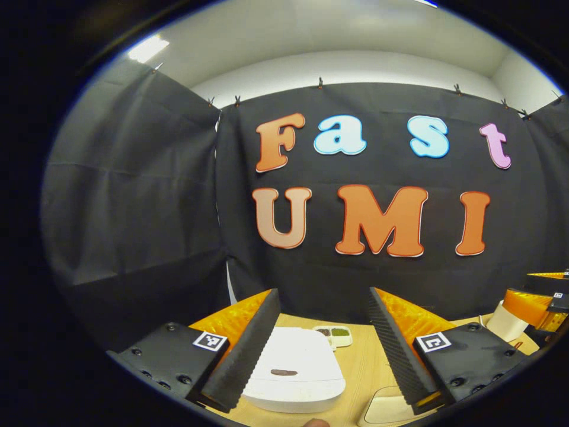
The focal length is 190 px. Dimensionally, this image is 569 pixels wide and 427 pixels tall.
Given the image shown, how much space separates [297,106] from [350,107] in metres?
0.25

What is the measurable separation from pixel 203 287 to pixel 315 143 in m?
0.94

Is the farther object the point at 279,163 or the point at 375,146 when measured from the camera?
the point at 279,163

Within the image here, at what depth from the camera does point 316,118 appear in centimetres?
71.5

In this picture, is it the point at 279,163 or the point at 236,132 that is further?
the point at 236,132

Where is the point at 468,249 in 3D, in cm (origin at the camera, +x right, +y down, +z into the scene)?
(64.1, 14.8, 42.3)

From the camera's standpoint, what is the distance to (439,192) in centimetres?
50.4

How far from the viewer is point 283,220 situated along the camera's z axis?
80.4cm

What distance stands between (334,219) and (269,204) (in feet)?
0.97

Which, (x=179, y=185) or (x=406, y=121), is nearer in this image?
(x=406, y=121)

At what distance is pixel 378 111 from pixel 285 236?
2.335 ft

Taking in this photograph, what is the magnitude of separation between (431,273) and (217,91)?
1586 mm

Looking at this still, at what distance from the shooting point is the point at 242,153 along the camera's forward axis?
915 mm

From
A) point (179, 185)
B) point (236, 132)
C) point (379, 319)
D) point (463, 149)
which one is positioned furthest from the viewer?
point (236, 132)

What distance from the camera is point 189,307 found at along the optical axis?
74.4cm

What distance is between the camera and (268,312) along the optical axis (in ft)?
0.39

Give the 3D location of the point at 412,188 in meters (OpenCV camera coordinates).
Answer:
(0.447, -0.103, 0.552)

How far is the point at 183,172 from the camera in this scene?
80.3 cm

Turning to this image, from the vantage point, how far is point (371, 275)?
62.7 cm

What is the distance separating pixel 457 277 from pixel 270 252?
31.58 inches

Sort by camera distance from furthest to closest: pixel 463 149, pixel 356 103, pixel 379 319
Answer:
pixel 356 103 > pixel 463 149 > pixel 379 319

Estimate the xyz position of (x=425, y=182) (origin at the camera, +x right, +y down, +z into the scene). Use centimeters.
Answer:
(49.1, -12.9, 52.5)

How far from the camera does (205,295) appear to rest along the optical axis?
85.5cm
